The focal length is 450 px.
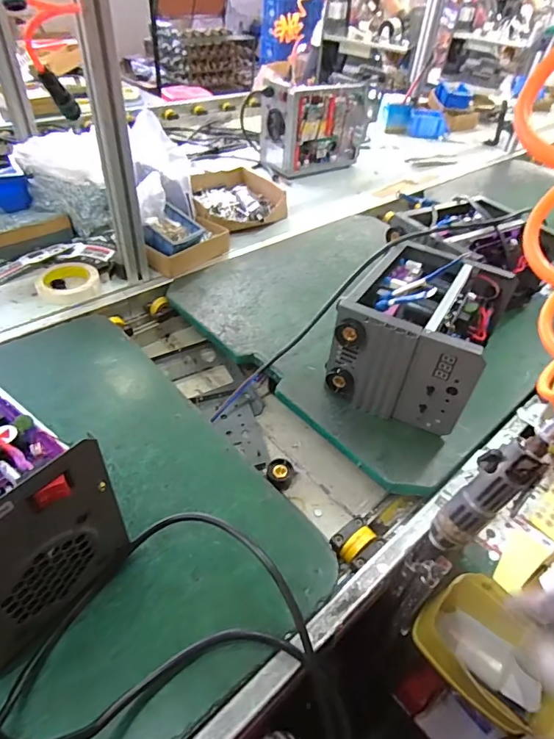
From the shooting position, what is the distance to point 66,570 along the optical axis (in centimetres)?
39.1

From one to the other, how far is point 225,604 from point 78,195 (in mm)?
814

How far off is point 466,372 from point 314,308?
0.342 m

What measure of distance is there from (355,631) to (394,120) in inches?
65.51

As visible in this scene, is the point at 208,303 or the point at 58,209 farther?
the point at 58,209

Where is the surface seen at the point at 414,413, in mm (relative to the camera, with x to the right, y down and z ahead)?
(187, 59, 609)

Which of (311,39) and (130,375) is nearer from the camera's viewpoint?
(130,375)

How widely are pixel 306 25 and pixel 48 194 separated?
1851mm

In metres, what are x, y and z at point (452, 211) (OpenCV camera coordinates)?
(0.334, -0.301, 0.852)

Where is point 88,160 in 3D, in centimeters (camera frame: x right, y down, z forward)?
(-38.2, -42.4, 90.8)

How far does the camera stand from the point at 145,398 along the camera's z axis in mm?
636

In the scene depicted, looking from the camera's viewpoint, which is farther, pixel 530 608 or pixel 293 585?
pixel 293 585

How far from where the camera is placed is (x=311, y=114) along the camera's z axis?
122.2 centimetres

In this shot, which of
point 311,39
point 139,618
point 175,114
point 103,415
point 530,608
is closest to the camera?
point 530,608

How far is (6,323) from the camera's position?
0.739 metres

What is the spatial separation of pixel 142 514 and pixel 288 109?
1089 mm

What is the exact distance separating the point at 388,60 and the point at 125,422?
2082 mm

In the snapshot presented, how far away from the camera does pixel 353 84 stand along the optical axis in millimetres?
1245

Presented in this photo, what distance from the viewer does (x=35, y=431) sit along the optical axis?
0.395 m

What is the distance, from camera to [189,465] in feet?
1.826

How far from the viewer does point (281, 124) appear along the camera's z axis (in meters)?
1.225

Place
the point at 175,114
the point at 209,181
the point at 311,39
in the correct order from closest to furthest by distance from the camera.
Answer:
the point at 209,181 < the point at 175,114 < the point at 311,39

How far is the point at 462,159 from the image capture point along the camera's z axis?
4.966 feet
